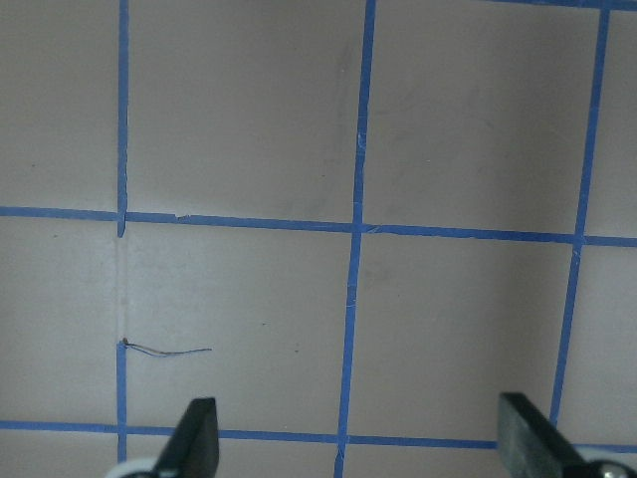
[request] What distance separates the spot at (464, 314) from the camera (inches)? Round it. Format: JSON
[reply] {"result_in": 20}
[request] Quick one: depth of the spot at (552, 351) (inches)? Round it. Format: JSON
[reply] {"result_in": 20}
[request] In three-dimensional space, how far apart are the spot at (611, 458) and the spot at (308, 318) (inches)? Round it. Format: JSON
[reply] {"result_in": 15}
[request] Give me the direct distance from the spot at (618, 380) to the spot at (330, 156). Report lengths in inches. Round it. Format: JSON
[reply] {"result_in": 16}
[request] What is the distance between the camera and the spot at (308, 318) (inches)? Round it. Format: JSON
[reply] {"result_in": 20}
